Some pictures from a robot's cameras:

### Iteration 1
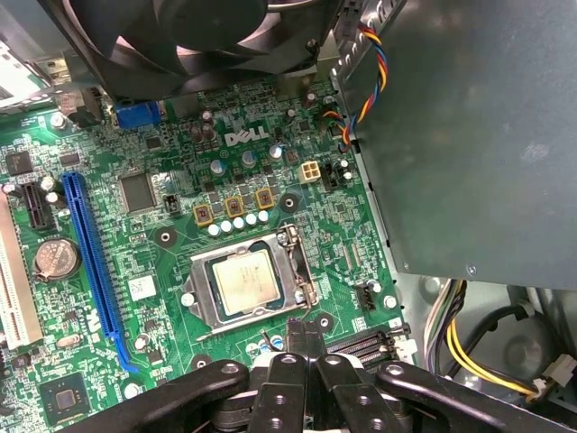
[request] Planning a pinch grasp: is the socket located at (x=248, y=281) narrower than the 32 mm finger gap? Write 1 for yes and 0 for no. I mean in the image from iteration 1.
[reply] 0

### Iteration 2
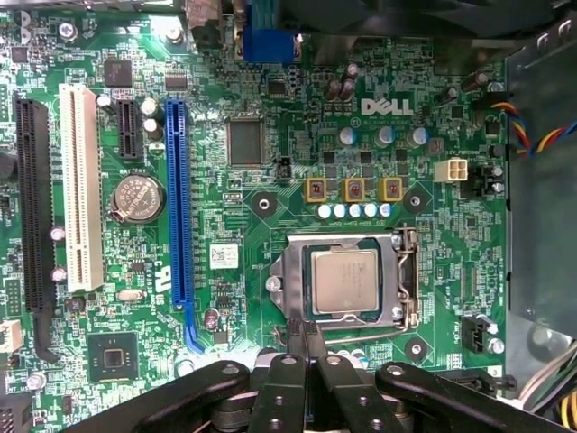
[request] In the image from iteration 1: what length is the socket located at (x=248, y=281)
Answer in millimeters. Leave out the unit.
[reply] 69
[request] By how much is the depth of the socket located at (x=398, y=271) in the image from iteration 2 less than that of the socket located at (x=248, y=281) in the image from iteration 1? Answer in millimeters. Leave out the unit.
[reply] 27
